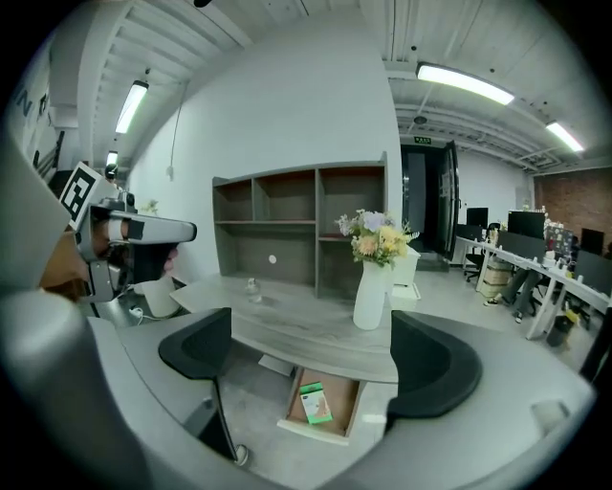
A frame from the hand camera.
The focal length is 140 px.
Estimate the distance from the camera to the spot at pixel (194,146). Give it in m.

0.899 m.

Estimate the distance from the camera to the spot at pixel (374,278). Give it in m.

0.394 m.

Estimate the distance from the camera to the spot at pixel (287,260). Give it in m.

0.773 m.

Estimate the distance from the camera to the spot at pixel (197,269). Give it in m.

1.122 m.

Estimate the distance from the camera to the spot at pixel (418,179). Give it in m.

2.686 m.

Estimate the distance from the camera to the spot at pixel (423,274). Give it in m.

2.396 m.

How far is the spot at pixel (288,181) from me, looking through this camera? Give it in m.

0.688 m.

